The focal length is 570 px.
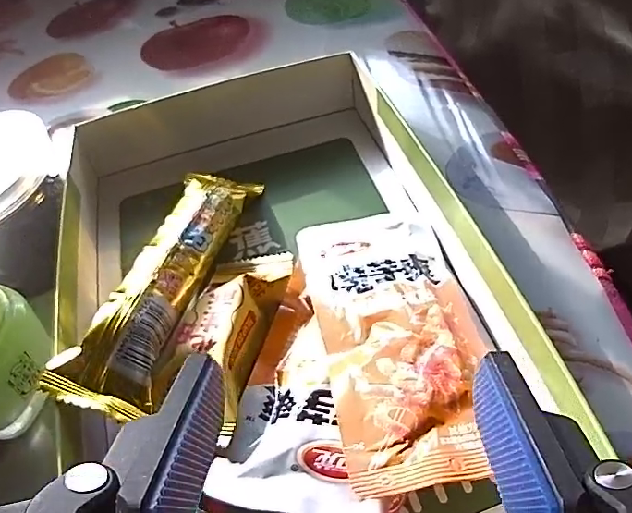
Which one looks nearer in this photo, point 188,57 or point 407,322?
point 407,322

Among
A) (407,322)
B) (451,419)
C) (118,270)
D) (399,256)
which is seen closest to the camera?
(451,419)

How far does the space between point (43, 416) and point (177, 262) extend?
0.083 meters

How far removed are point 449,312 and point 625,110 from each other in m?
0.406

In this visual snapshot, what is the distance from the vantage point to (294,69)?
0.273m

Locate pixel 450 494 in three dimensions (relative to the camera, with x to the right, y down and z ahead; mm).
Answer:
(40, 74, 161)

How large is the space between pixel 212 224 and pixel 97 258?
0.064m

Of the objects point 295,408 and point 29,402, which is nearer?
point 295,408

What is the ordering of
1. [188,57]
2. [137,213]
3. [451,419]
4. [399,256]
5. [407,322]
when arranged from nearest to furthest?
[451,419] < [407,322] < [399,256] < [137,213] < [188,57]

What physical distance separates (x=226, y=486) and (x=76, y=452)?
1.98 inches

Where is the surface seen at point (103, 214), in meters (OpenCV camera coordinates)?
(-0.104, -0.019, 0.264)

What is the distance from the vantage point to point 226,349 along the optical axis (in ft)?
0.592

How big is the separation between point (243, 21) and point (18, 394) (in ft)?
1.031

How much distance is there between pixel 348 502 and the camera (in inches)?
5.69

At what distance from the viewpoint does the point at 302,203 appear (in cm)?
25.3

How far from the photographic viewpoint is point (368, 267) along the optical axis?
0.207m

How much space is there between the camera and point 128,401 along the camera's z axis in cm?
16.8

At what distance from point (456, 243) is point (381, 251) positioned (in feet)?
0.094

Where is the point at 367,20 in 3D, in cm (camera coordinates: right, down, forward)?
(3.5, -16.2, 36.8)

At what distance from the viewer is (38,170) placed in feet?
0.697

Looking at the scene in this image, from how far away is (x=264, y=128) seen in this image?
11.42 inches

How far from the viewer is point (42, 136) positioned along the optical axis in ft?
0.723

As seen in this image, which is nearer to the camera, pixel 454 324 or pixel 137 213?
pixel 454 324
